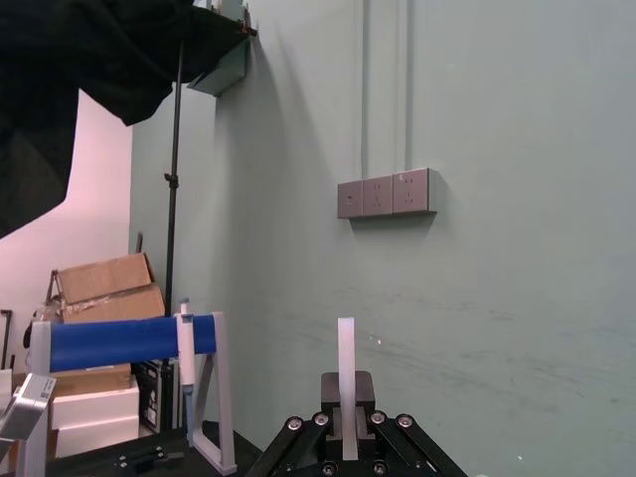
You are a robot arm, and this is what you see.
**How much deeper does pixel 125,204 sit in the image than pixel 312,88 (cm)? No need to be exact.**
Looks like 138 cm.

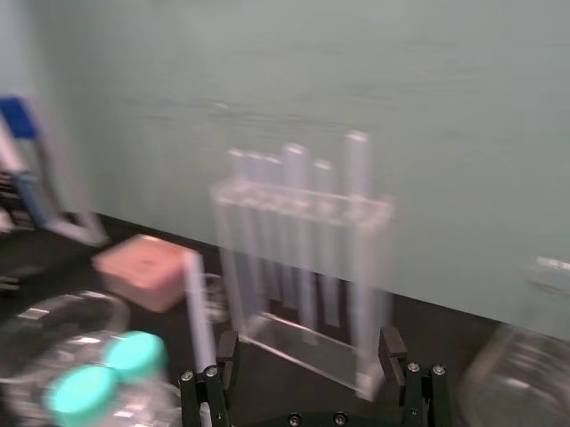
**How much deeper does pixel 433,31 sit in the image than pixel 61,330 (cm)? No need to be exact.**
Looks like 23 cm.

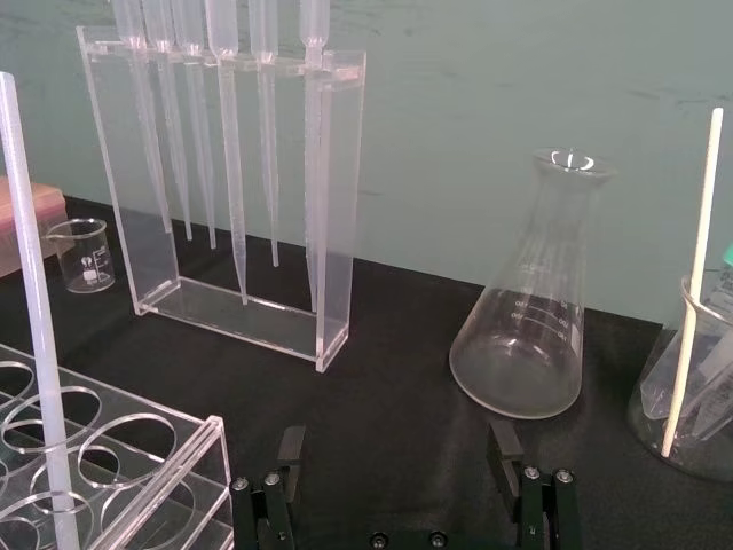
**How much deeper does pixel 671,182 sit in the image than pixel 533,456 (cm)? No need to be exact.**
Looks like 30 cm.

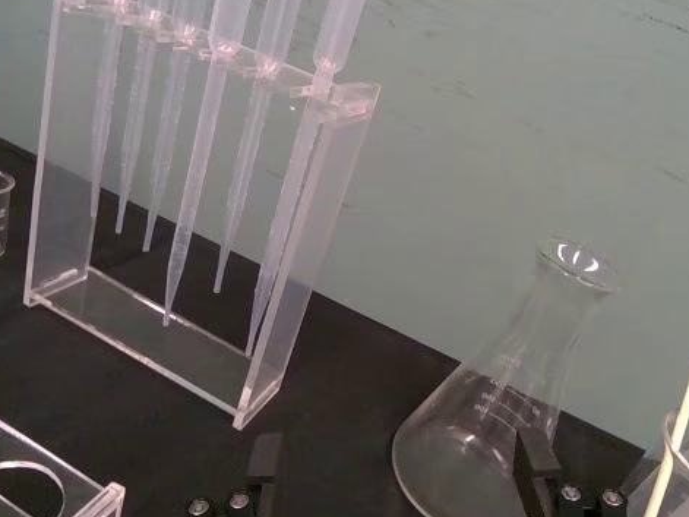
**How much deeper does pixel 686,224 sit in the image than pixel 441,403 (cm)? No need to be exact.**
Looks like 27 cm.

